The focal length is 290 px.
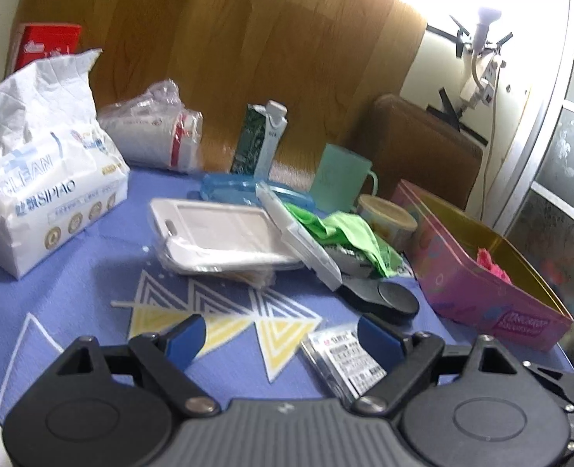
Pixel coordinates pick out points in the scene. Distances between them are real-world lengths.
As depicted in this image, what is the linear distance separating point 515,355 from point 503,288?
105 millimetres

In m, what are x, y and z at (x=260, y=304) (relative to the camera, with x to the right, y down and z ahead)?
(-0.019, 0.050, 0.203)

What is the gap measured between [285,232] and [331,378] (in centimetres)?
10.4

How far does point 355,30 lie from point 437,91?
21.6 cm

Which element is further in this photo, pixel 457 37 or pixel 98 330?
pixel 457 37

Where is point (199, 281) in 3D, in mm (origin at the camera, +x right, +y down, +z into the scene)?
(-63, 34, 201)

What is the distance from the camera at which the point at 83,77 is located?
7.16 inches

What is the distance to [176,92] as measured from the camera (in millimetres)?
377

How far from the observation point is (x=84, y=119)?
0.194 metres

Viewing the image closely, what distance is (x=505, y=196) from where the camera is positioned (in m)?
0.625

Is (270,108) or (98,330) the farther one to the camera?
(270,108)

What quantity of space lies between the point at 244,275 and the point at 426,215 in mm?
268

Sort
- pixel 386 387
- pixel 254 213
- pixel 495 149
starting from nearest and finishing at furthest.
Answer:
pixel 386 387
pixel 254 213
pixel 495 149

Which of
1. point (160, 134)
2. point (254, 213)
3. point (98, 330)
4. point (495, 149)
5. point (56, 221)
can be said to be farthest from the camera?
point (495, 149)

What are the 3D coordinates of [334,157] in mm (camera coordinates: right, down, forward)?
(71, -113, 418)

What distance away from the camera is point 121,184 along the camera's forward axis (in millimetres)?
232

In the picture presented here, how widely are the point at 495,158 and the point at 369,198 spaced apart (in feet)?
1.734

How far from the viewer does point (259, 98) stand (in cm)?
44.1

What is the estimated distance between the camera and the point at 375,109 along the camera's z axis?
47.3 centimetres

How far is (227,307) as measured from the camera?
7.39 inches

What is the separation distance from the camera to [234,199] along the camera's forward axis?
1.052 feet

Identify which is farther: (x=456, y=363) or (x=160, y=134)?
(x=160, y=134)

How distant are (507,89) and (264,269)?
767 millimetres
